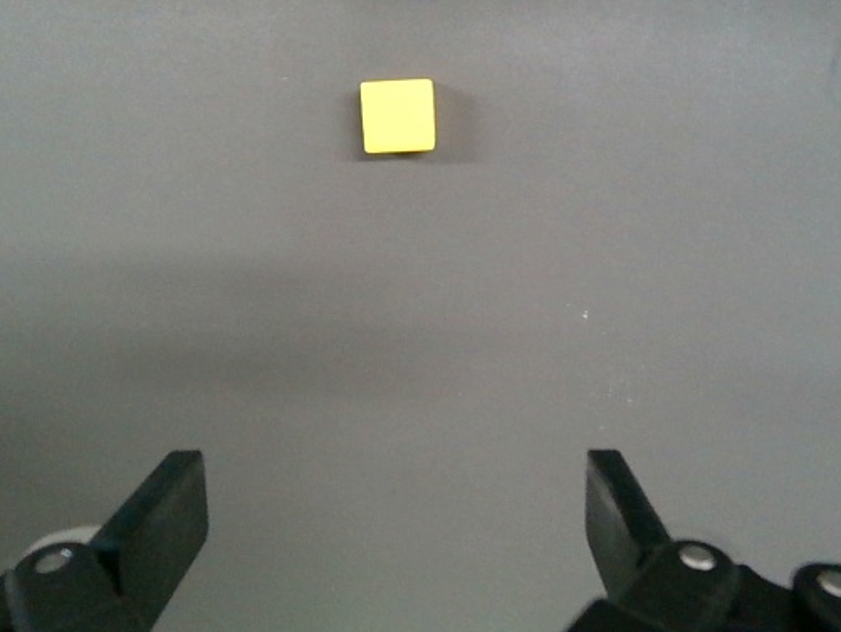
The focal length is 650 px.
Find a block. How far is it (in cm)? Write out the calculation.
Pixel: (396, 106)
Endpoints: (363, 118), (434, 114)
Size in the image = √((434 − 363)² + (118 − 114)²) = 71 px
True size ≈ 5.0 cm
Distance = focal length × true size / size in the image = 650 × 5.0 / 71 = 45.8 cm
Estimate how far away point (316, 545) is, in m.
0.598
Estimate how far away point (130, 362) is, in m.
0.564
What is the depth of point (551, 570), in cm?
59.7
